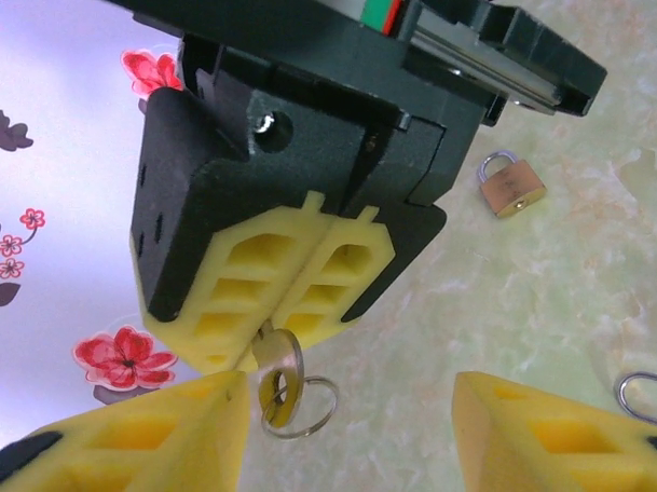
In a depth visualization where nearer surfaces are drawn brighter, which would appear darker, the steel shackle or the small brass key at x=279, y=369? The steel shackle.
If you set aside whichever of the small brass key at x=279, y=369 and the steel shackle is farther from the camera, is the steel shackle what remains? No.
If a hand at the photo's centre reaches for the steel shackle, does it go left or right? Right.
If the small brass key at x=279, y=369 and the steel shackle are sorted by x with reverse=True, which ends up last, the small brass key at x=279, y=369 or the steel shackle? The small brass key.
